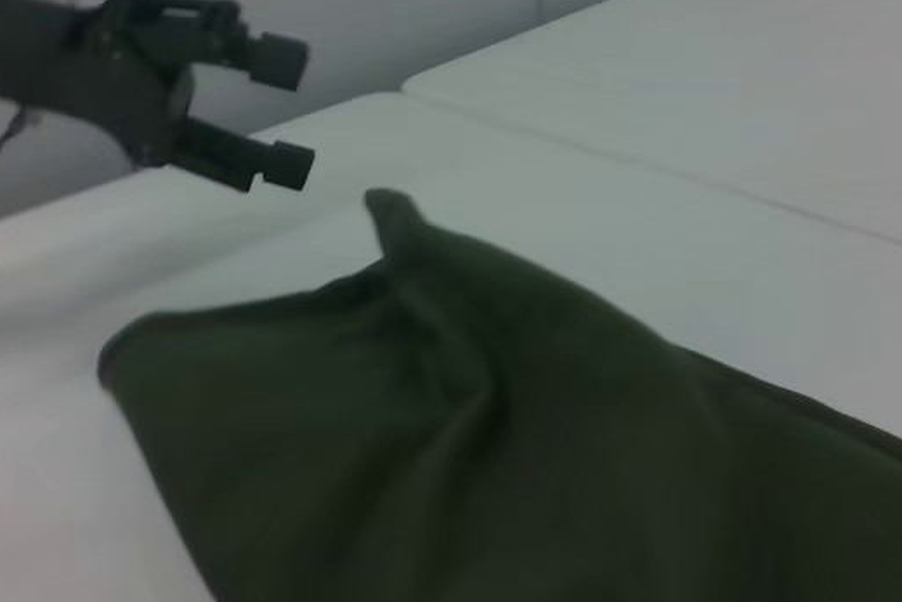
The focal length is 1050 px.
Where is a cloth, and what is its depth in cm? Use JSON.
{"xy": [436, 462], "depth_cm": 38.7}
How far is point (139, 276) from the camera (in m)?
0.613
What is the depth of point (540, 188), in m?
0.612
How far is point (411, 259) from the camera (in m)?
0.484
